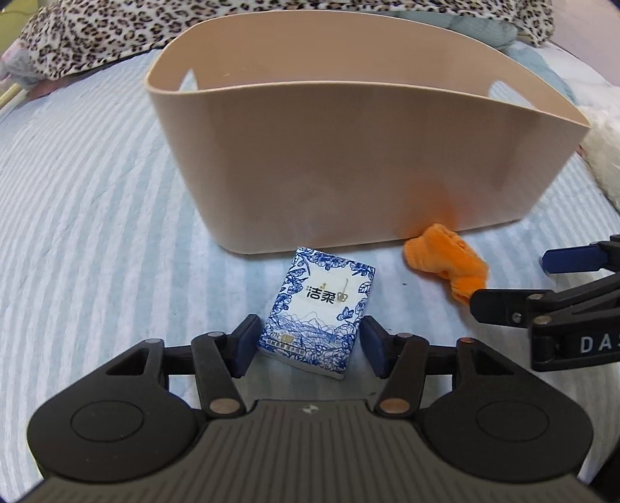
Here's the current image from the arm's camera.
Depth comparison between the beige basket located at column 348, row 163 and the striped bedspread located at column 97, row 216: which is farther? The striped bedspread
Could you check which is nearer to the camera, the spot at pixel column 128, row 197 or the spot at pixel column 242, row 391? The spot at pixel column 242, row 391
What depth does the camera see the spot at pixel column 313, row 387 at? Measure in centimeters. 13.9 cm
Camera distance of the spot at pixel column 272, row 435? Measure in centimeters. 5.1 cm
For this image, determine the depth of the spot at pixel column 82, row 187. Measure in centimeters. 21.1 cm
